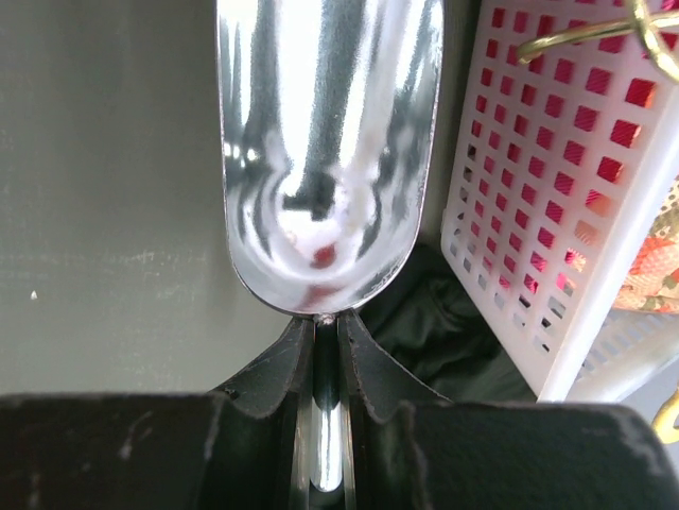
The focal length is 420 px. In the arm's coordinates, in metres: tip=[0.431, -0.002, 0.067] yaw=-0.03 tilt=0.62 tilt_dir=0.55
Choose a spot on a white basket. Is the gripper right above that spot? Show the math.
White basket: at (559, 130)
Going straight down, the gripper lands at: (274, 255)
Gap right in the image ≈ 0.070 m
Gap up in the image ≈ 0.063 m
Image right, in the arm's axes = (cos(yaw), sin(yaw)) = (cos(-0.03), sin(-0.03)) = (1.000, -0.030)
Image up, in the arm's axes = (-sin(yaw), cos(yaw)) = (0.030, 1.000)
Move = gap right * image right + gap up * image up = 0.070 * (1.000, -0.030) + 0.063 * (0.030, 1.000) = (0.072, 0.061) m
Target = tip + move = (0.431, -0.002) + (0.072, 0.061) = (0.503, 0.059) m
Length of the move = sqrt(0.072^2 + 0.061^2) = 0.094 m
Lined up (within 0.02 m)? 0.094 >= 0.02, so no
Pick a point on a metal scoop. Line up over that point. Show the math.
Metal scoop: at (329, 82)
Going straight down, the gripper lands at: (274, 255)
Gap right in the image ≈ -0.003 m
Gap up in the image ≈ 0.079 m
Image right, in the arm's axes = (cos(yaw), sin(yaw)) = (cos(-0.03), sin(-0.03)) = (1.000, -0.030)
Image up, in the arm's axes = (-sin(yaw), cos(yaw)) = (0.030, 1.000)
Move = gap right * image right + gap up * image up = -0.003 * (1.000, -0.030) + 0.079 * (0.030, 1.000) = (-0.001, 0.079) m
Target = tip + move = (0.431, -0.002) + (-0.001, 0.079) = (0.430, 0.077) m
Length of the move = sqrt((-0.001)^2 + 0.079^2) = 0.079 m
Already lined up (within 0.02 m)? 0.079 >= 0.02, so no
